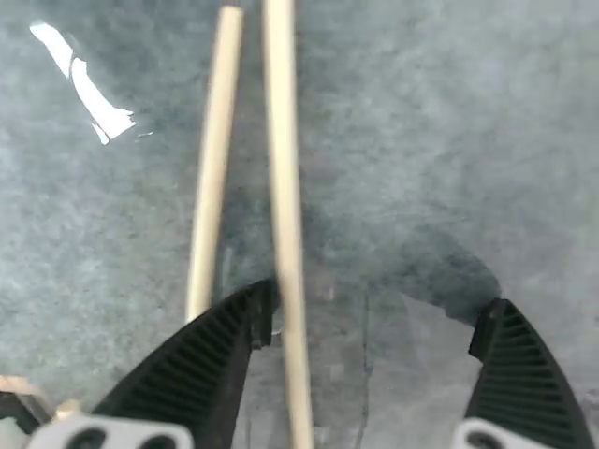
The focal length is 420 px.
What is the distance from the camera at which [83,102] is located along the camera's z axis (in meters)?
0.084

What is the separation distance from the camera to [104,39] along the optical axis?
0.264ft

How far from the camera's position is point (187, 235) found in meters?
0.098

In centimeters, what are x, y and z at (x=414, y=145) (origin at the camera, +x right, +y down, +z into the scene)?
(2.2, -1.6, 8.7)

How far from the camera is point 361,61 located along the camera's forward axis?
81 mm

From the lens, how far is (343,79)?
0.082 meters

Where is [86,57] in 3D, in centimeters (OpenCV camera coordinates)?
(-4.3, -3.2, 8.2)

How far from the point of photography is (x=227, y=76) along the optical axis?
84mm

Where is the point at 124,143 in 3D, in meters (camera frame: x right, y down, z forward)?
(-0.039, -0.017, 0.090)

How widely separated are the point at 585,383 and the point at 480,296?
0.042 m

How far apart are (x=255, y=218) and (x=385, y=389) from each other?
59 millimetres

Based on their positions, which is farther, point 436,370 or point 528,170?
point 436,370

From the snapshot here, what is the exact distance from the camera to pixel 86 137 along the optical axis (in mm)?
87

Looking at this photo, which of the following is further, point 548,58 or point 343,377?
point 343,377

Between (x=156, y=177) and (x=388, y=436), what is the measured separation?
94 mm

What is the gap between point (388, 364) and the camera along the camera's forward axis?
0.110 meters

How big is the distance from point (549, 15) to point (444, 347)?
0.255 feet

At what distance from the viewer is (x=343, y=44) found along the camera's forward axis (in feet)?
0.261

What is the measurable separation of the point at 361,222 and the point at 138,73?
0.055m

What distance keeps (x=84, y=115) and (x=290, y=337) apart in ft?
0.225
